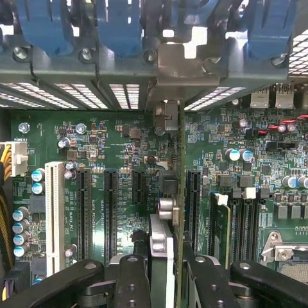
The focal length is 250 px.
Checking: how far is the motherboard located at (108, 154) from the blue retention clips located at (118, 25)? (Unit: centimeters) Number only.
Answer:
12.9
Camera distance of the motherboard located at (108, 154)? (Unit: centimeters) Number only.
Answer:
18.8
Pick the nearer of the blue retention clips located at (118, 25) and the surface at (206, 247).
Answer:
blue retention clips located at (118, 25)
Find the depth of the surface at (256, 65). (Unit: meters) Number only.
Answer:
0.082
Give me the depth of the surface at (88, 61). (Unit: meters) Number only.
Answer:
0.078
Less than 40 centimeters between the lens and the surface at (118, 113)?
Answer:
yes
